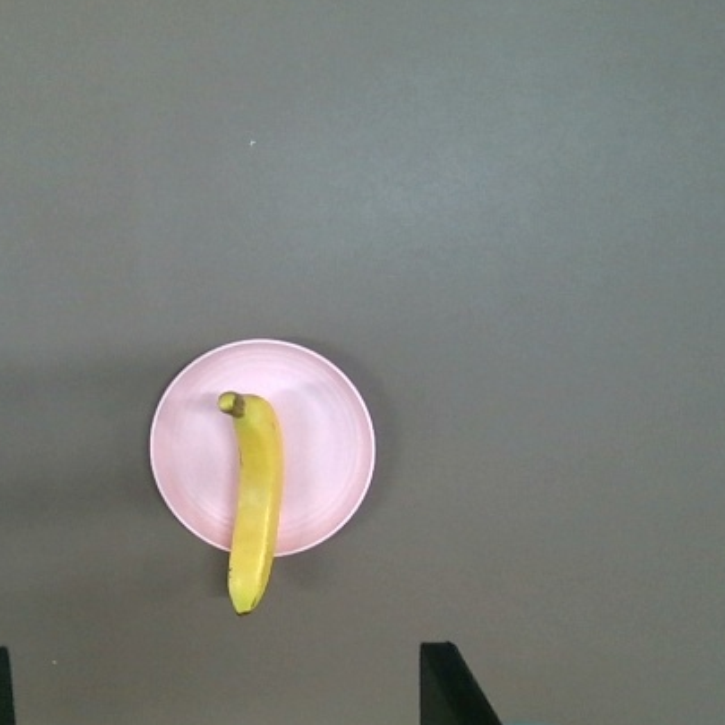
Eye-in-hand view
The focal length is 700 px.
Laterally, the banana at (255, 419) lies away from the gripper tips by 9 millimetres right.
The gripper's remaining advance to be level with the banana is 399 millimetres.
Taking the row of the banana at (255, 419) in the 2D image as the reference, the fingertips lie below it.
